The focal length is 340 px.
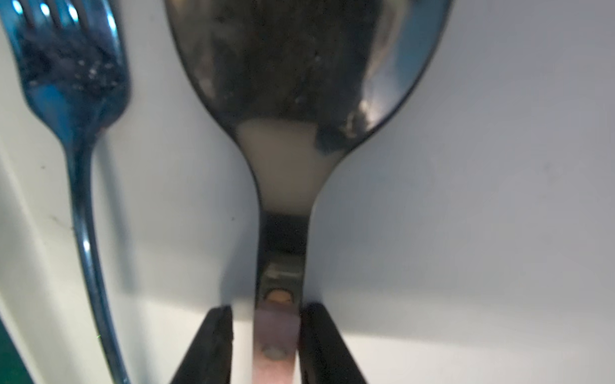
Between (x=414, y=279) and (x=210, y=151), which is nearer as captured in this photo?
(x=210, y=151)

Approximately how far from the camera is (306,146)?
67 mm

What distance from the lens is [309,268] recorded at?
3.65 inches

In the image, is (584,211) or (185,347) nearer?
(584,211)

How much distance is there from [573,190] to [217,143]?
0.076 meters

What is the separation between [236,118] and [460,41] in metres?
0.043

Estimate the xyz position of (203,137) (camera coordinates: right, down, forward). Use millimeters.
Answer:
(-24, -12, 72)

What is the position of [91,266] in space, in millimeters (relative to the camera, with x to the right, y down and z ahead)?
(-59, 19, 87)

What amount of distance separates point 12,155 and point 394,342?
11.3 cm

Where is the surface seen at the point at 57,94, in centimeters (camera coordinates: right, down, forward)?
(-5.4, -1.9, 6.3)

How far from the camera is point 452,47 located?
0.064 m

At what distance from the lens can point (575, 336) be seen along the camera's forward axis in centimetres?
10.3

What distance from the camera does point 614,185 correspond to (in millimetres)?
79

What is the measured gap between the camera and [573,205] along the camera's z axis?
0.082 metres

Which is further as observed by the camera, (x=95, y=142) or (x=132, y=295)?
(x=132, y=295)

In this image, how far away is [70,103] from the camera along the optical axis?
0.211 ft

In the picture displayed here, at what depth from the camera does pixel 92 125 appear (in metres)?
0.068

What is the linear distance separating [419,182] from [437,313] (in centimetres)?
3.9

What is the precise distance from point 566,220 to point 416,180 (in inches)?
1.30

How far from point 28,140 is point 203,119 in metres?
0.046

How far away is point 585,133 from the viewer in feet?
0.240
